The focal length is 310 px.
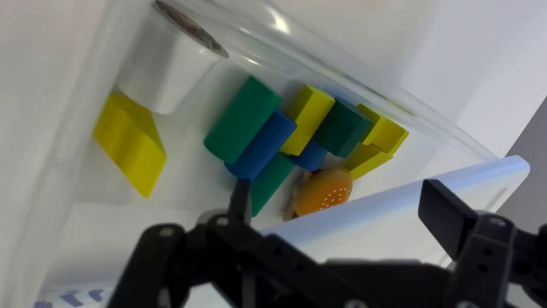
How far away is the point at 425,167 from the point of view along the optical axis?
1.520ft

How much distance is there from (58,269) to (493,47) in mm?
495

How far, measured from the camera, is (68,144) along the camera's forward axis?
7.80 inches

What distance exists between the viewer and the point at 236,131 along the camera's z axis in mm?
214

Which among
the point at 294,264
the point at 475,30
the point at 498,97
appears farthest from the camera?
the point at 498,97

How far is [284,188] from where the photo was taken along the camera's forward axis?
0.327 metres

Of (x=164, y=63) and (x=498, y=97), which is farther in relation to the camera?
(x=498, y=97)

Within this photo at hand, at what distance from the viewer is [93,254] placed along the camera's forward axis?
25.6 cm

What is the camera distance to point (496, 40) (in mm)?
365

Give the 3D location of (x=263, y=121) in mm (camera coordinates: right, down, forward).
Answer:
(-8, -23, 216)

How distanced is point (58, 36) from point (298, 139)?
0.176 m

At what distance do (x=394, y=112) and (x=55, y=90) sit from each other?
30.8cm

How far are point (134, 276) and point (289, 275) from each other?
0.143 ft

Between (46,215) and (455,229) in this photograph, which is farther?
(46,215)

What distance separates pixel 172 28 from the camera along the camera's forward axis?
0.515 feet

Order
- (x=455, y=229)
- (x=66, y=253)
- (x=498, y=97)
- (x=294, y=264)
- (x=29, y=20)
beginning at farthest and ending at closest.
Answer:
(x=498, y=97) > (x=66, y=253) > (x=29, y=20) > (x=455, y=229) > (x=294, y=264)

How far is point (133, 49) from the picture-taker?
172mm

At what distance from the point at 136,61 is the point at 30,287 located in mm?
209

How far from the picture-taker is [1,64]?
16.1 centimetres

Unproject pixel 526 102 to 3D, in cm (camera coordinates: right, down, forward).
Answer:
(40.5, -8.6, 50.8)

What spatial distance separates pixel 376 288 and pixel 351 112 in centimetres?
19.3

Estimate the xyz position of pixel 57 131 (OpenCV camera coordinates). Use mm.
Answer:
(-133, -14, 191)

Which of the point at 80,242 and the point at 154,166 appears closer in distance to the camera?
the point at 154,166
